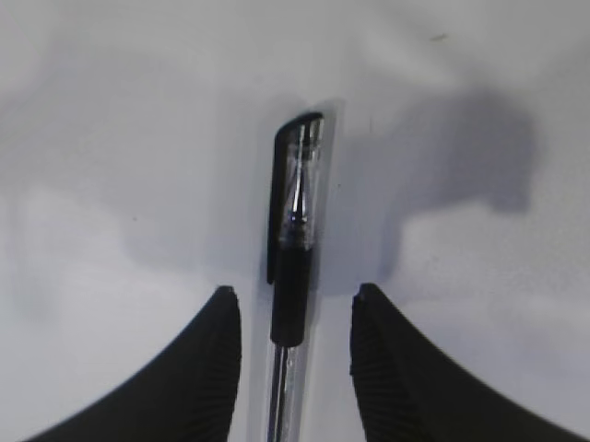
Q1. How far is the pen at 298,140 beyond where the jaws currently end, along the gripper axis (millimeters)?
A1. 16 millimeters

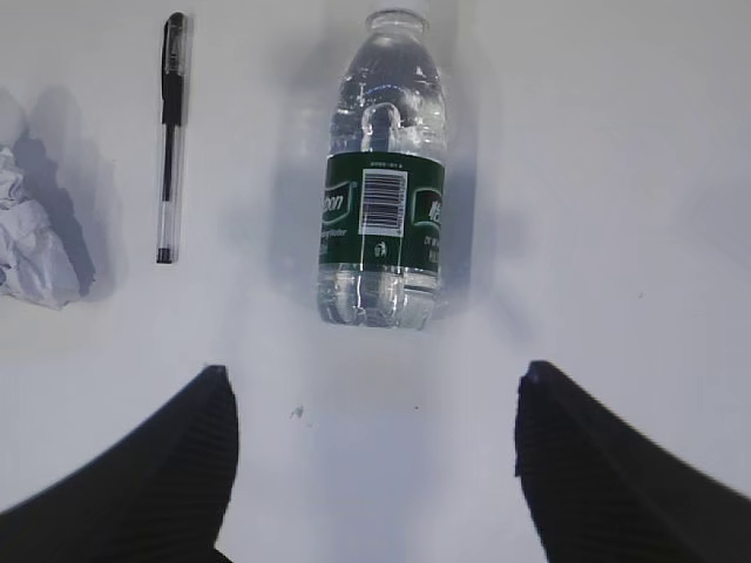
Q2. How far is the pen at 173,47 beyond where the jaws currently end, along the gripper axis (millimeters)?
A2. 271 millimeters

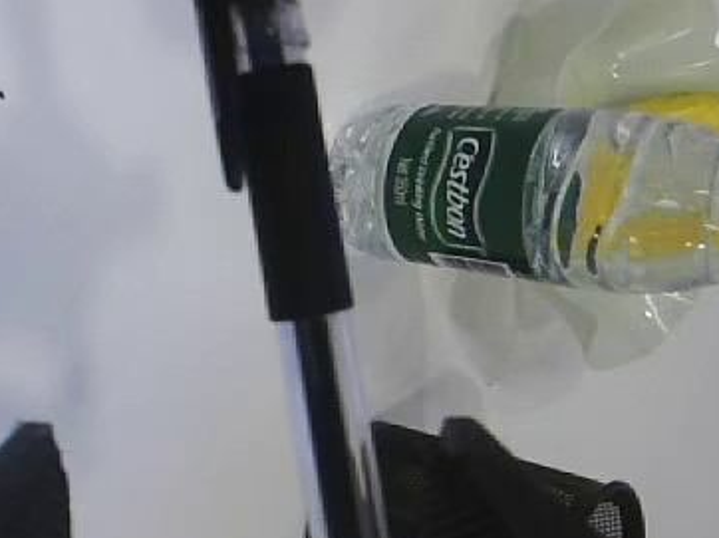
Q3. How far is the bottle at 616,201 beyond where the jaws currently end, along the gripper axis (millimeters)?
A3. 184 millimeters

